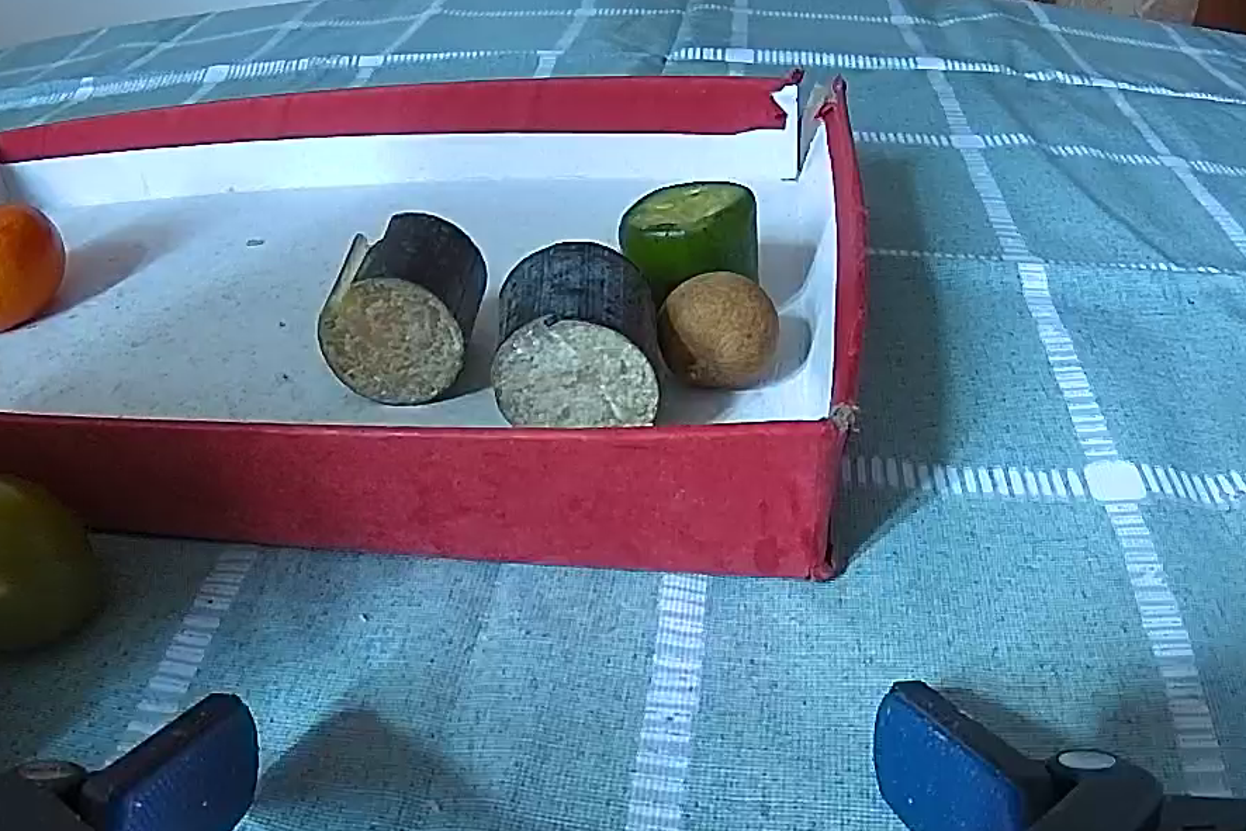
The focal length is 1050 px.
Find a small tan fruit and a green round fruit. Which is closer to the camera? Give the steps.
Small tan fruit: at (722, 328), depth ~ 22.3 cm
Green round fruit: at (11, 575), depth ~ 17.4 cm
Compare the depths: 17.4 < 22.3
Answer: green round fruit
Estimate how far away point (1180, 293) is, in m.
0.266
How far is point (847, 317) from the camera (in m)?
0.203
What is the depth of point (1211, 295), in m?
0.263
